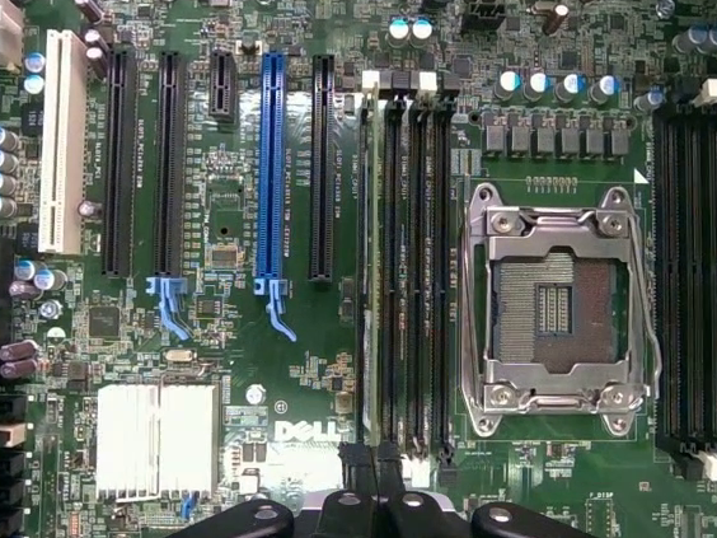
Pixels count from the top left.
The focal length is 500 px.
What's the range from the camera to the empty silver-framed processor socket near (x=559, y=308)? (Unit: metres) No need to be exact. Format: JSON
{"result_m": 0.21}

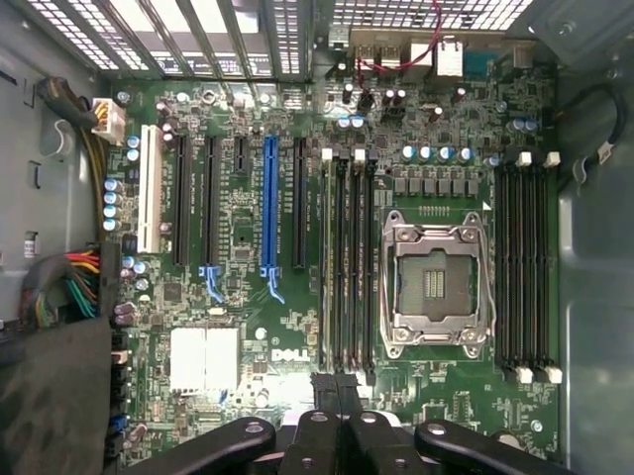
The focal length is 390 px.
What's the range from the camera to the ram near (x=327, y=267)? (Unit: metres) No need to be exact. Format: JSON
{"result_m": 0.27}

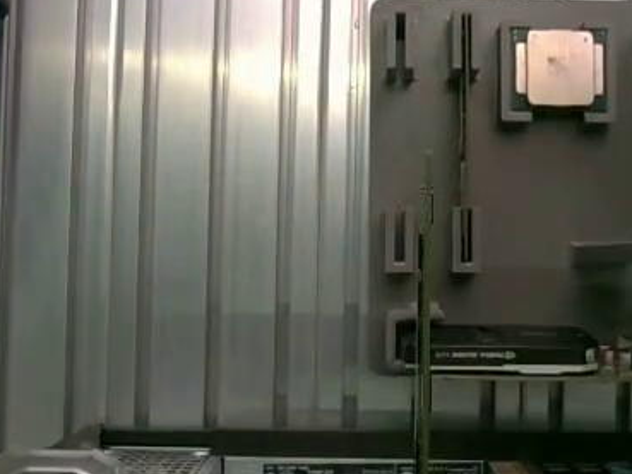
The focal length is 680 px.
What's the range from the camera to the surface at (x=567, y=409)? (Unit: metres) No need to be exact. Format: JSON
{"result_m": 0.38}

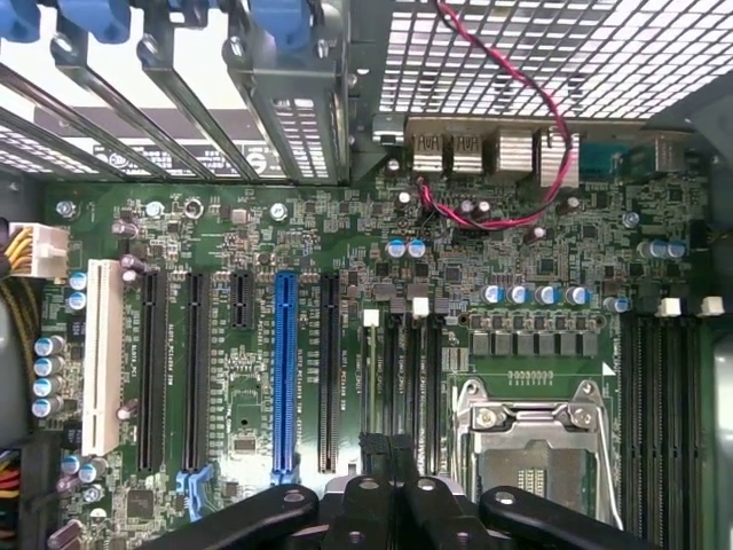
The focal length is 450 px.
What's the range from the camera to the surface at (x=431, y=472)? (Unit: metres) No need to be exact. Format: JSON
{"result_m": 0.21}

